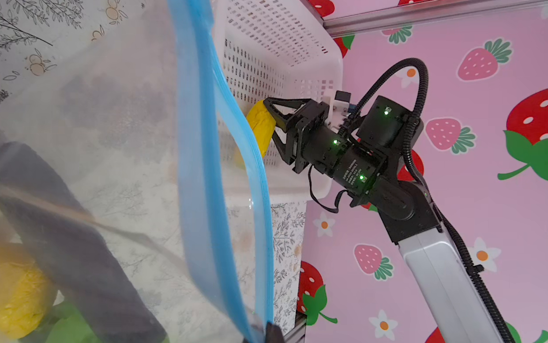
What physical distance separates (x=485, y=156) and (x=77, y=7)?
0.717 meters

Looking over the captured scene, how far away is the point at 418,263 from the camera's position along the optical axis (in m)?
0.360

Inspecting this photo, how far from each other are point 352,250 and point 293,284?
16.8cm

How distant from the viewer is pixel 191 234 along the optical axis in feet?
0.373

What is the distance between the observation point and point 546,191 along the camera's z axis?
0.567m

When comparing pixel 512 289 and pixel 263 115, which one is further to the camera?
pixel 512 289

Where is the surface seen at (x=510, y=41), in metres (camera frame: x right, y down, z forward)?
(0.470, -0.242, 0.606)

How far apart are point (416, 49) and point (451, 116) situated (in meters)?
0.168

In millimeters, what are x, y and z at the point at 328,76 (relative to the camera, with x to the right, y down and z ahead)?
(105, -175, 591)

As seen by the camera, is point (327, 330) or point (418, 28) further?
point (327, 330)

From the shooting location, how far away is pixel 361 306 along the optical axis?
2.416ft

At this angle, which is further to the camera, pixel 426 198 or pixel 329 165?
pixel 329 165

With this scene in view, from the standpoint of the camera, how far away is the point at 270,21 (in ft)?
1.470

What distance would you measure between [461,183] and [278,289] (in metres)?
0.449

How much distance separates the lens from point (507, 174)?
599 mm

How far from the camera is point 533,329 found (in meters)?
0.568

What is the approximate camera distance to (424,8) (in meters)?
0.669

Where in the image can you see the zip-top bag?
(109,112)
